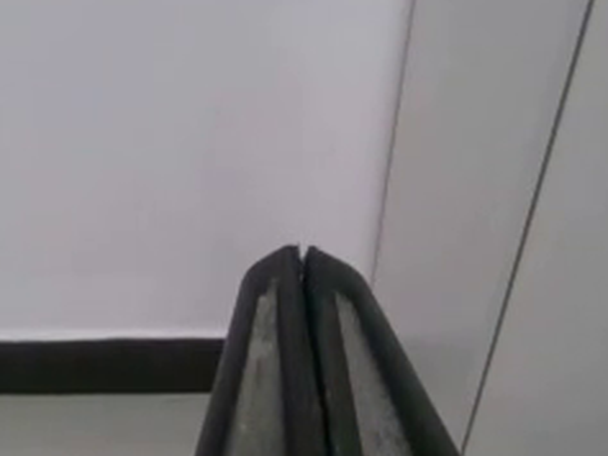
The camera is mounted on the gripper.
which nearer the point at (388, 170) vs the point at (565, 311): The point at (565, 311).
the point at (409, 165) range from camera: 19 inches.
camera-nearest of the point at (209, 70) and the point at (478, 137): The point at (478, 137).
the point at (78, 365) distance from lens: 22 inches.
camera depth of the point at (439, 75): 17 inches.
